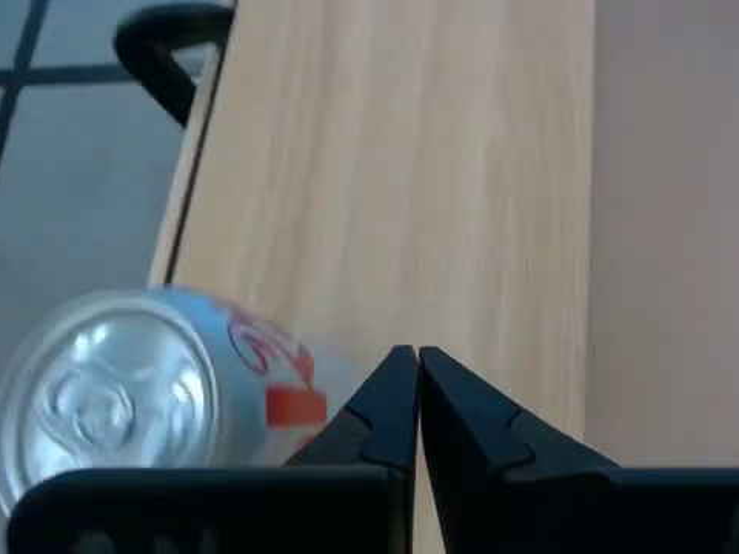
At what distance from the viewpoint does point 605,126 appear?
26.6cm

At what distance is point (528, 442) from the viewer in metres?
0.064

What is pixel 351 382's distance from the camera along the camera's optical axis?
0.718 feet

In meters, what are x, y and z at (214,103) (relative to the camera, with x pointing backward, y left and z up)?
(-0.276, 0.086, 0.096)

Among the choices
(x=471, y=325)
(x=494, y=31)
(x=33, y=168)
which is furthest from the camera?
(x=33, y=168)

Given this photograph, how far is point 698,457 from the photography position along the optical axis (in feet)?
0.722

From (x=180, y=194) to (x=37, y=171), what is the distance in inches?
52.66

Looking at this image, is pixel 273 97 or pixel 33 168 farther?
pixel 33 168

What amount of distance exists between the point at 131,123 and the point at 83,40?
0.357 meters

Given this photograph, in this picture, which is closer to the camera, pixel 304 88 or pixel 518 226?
pixel 518 226

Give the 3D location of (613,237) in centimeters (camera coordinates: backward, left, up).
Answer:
(-25.1, -12.3, 2.0)

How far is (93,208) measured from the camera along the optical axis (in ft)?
4.141

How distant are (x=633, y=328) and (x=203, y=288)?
210 millimetres

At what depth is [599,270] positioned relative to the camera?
248mm

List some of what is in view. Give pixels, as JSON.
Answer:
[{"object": "red-and-silver can", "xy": [150, 403]}]

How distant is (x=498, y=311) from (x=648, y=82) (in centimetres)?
16.1

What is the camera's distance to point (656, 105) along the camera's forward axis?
0.264m

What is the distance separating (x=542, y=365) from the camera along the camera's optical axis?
0.681 feet
